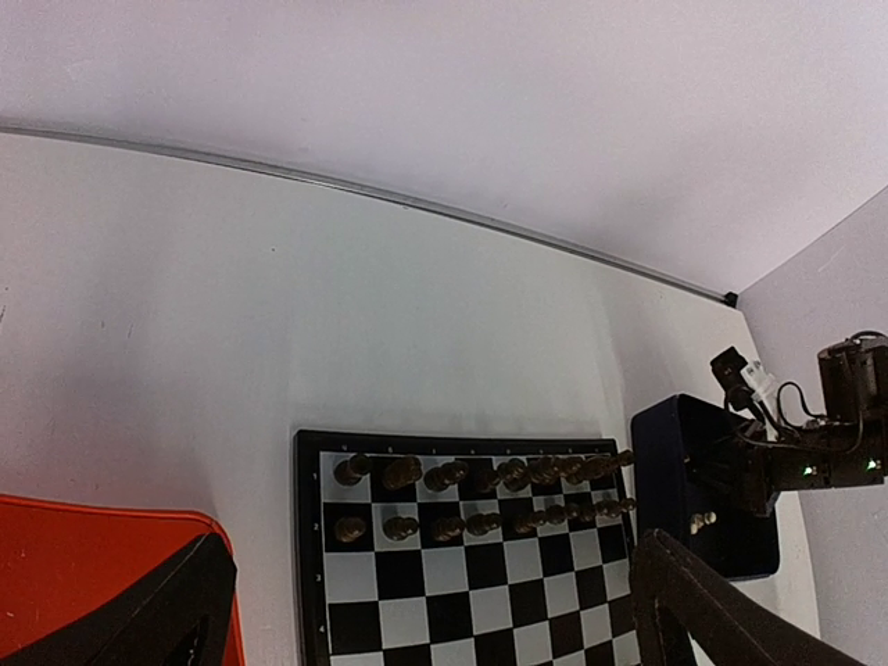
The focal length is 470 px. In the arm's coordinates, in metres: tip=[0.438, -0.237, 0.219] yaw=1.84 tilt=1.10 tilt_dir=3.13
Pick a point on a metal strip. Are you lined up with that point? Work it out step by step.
Metal strip: pixel (153, 149)
Going straight down, the gripper lands at: (271, 581)
Gap right in the picture ≈ -0.178 m
Gap up in the picture ≈ 0.332 m
Picture right, in the arm's axes = (cos(yaw), sin(yaw)) = (cos(1.84), sin(1.84)) = (-0.266, 0.964)
Picture up, in the arm's axes = (-sin(yaw), cos(yaw)) = (-0.964, -0.266)
Move = gap right · picture right + gap up · picture up = -0.178 · (-0.266, 0.964) + 0.332 · (-0.964, -0.266) = (-0.273, -0.260) m
New position = tip + move = (0.438, -0.237) + (-0.273, -0.260) = (0.165, -0.497) m
Length of the move = √((-0.273)² + (-0.260)²) = 0.377 m
Lined up (within 0.02 m)? 0.377 ≥ 0.02, so no
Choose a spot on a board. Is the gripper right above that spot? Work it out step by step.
Board: pixel (504, 597)
Going straight down, the gripper lands at: (271, 581)
Gap right in the picture ≈ 0.154 m
Gap up in the picture ≈ -0.004 m
Picture right, in the arm's axes = (cos(yaw), sin(yaw)) = (cos(1.84), sin(1.84)) = (-0.266, 0.964)
Picture up, in the arm's axes = (-sin(yaw), cos(yaw)) = (-0.964, -0.266)
Move = gap right · picture right + gap up · picture up = 0.154 · (-0.266, 0.964) + (-0.004) · (-0.964, -0.266) = (-0.037, 0.150) m
New position = tip + move = (0.438, -0.237) + (-0.037, 0.150) = (0.401, -0.087) m
Length of the move = √((-0.037)² + 0.150²) = 0.154 m
Lined up (within 0.02 m)? 0.154 ≥ 0.02, so no
